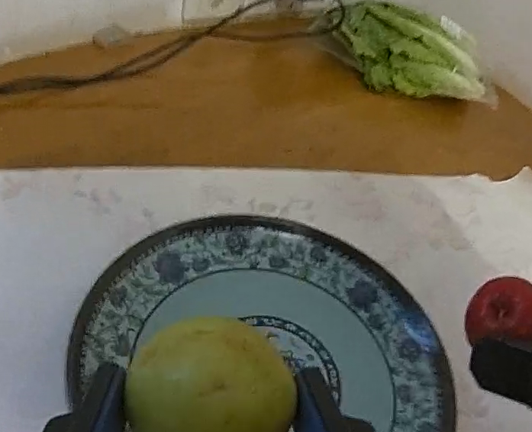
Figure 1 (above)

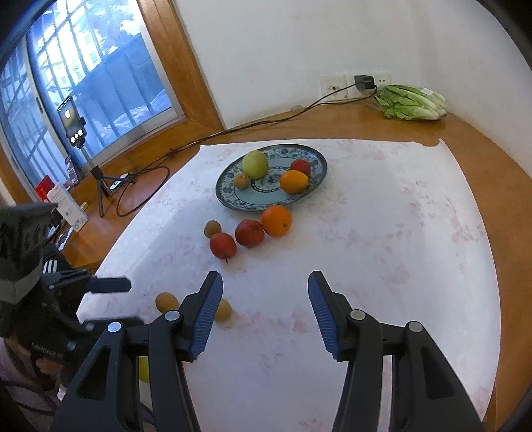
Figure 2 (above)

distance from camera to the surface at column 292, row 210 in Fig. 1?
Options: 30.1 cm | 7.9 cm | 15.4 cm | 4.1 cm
30.1 cm
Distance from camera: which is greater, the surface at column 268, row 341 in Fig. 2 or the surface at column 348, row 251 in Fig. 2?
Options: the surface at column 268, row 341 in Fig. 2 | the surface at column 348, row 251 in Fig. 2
the surface at column 348, row 251 in Fig. 2
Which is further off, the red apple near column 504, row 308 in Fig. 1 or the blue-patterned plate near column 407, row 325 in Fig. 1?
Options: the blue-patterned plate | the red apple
the blue-patterned plate
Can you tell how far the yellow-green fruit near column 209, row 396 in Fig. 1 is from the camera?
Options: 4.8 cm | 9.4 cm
9.4 cm
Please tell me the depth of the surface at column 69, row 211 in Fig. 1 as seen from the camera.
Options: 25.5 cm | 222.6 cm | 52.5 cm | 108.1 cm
25.5 cm
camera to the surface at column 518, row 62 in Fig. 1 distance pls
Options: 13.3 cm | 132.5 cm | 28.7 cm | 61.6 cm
61.6 cm
